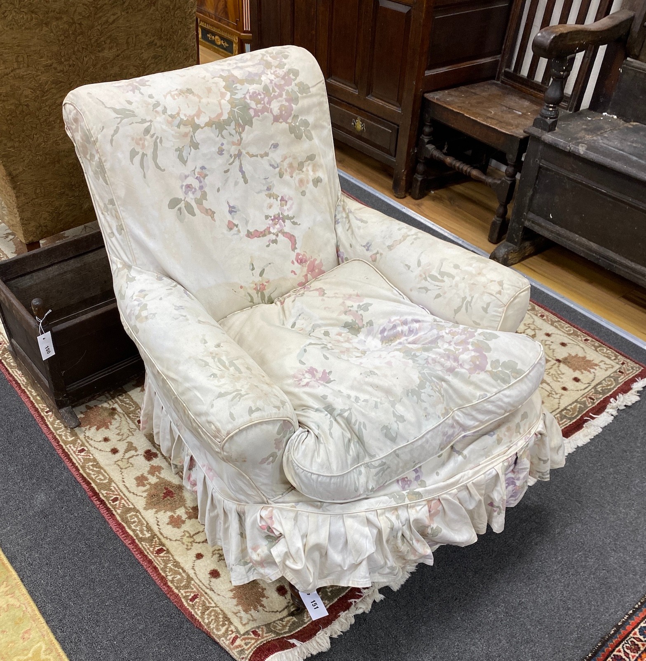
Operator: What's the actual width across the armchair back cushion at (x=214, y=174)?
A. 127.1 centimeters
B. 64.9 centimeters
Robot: B. 64.9 centimeters
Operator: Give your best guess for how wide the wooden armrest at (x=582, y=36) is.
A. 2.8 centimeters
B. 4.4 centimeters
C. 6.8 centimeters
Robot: C. 6.8 centimeters
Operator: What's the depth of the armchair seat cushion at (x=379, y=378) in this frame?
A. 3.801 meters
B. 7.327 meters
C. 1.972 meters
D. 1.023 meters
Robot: C. 1.972 meters
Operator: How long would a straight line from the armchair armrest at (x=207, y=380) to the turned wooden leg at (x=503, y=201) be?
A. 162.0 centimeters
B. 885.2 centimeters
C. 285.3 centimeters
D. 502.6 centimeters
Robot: A. 162.0 centimeters
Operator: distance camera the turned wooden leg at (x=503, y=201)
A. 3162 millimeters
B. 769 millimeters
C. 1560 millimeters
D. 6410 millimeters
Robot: A. 3162 millimeters
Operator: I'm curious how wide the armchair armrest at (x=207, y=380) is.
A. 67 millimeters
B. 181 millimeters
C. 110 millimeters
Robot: B. 181 millimeters
